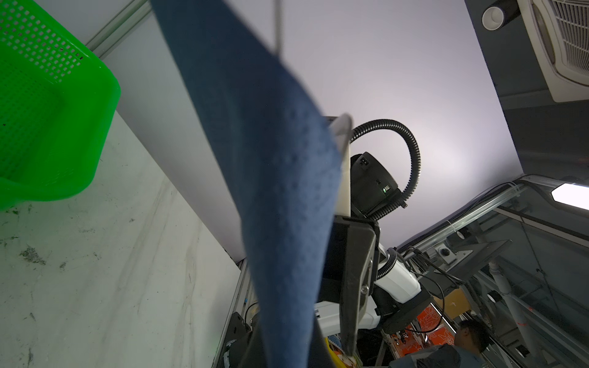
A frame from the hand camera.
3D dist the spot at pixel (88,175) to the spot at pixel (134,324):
0.22 meters
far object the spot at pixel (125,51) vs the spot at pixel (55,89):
the spot at pixel (125,51)
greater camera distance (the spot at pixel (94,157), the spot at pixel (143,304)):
the spot at pixel (143,304)
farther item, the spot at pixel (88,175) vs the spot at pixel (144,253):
the spot at pixel (144,253)
